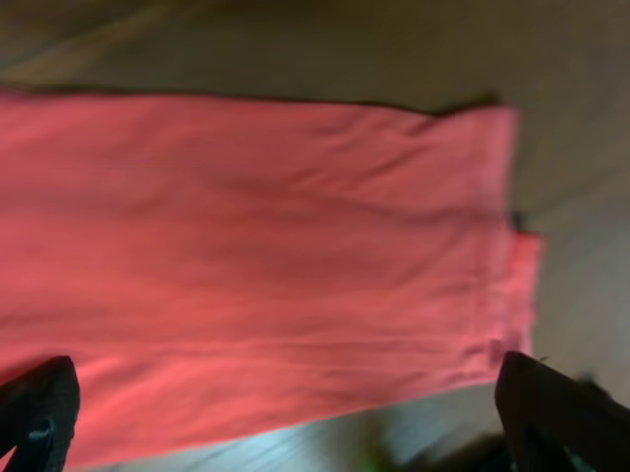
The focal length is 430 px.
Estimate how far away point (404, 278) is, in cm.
29.1
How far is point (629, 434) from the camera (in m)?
0.061
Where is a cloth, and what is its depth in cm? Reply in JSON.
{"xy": [263, 255], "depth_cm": 26.2}
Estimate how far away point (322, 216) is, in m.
0.267
